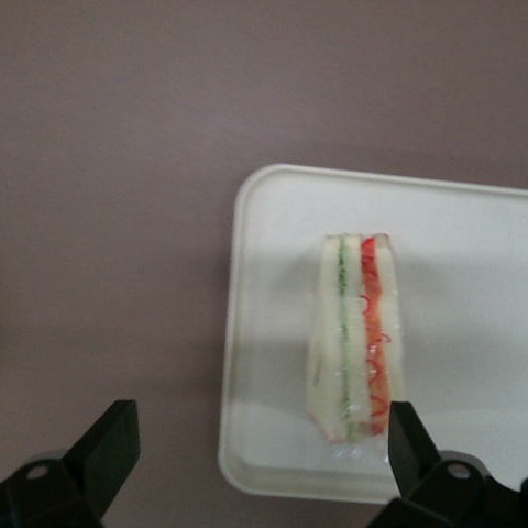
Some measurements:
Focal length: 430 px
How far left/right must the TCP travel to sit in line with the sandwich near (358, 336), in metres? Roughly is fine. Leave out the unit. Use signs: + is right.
0.05

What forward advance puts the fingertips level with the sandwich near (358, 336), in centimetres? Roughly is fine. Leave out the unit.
11

